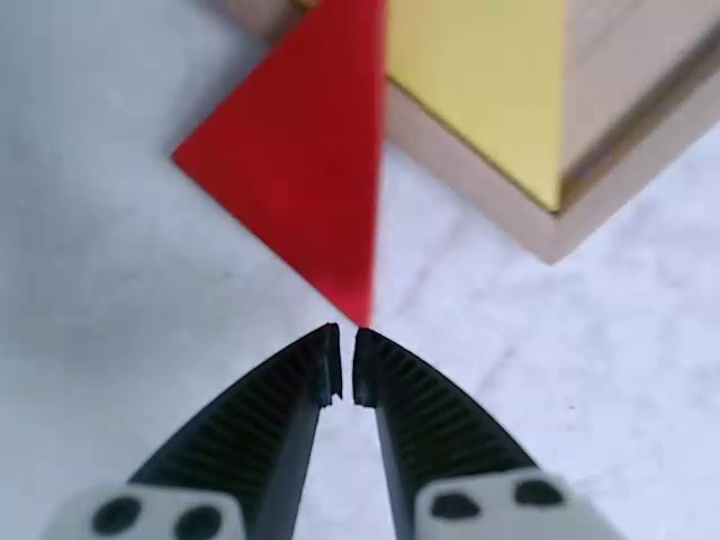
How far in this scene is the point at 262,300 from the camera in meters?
0.15

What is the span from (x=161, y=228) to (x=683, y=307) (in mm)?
147

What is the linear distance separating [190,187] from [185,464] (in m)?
0.07

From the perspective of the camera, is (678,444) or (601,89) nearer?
(601,89)

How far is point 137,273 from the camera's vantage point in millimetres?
147

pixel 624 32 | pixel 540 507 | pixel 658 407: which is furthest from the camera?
pixel 658 407

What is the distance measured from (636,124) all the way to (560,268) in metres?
0.04

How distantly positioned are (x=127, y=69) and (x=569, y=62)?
10.0 cm

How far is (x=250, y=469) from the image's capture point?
0.09 meters

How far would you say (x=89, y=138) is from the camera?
4.99 inches

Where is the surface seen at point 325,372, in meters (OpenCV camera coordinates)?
(-0.011, 0.024, 0.118)

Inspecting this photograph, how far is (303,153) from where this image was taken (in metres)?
0.13

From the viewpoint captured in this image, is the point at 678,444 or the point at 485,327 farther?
the point at 678,444

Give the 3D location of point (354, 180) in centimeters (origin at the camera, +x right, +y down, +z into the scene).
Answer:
(-0.4, -2.3, 13.0)

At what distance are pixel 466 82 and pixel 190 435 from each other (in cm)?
9.3

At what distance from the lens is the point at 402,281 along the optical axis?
0.474ft

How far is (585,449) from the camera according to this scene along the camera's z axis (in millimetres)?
175

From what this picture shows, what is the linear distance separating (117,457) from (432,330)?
13.0 cm

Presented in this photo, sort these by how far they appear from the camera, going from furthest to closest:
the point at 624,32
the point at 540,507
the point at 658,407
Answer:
the point at 658,407 → the point at 624,32 → the point at 540,507

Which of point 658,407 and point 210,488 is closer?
point 210,488

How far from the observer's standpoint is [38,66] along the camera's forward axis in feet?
0.39

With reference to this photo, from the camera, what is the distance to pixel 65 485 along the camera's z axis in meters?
0.20

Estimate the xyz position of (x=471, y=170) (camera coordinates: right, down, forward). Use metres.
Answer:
(0.025, -0.025, 0.125)
